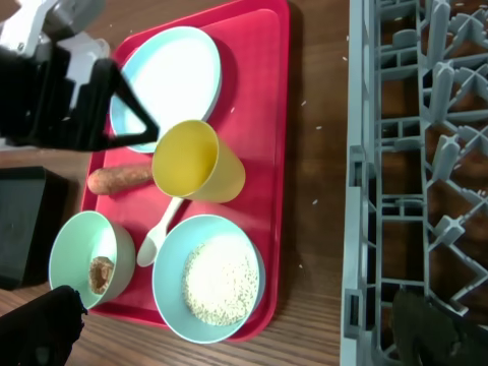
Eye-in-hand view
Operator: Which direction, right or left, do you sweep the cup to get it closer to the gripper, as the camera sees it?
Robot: Right.
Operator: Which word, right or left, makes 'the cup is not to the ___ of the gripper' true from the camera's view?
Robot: Right.
